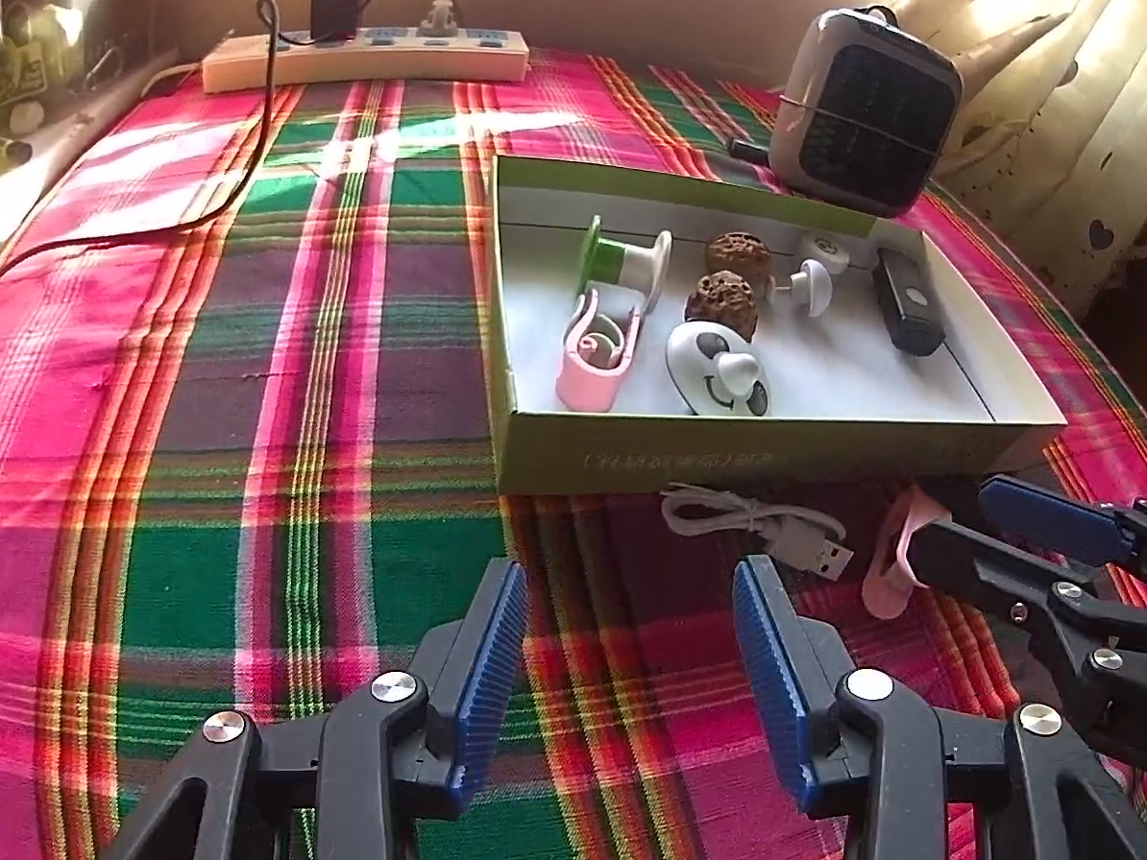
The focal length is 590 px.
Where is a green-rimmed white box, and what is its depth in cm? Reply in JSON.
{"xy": [961, 387], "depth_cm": 26.6}
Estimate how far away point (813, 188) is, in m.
0.356
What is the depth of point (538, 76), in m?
0.416
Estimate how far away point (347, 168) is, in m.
0.261
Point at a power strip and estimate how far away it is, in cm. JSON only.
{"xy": [378, 53], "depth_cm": 34.0}
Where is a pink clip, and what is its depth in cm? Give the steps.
Pixel: (597, 352)
Edges: (564, 342), (629, 365)
Span in the image = √((629 − 564)² + (365 − 342)²) = 69 px
Physical span ≈ 2.3 cm
Depth = focal length × physical span / span in the image = 590 × 2.3 / 69 = 19.7 cm
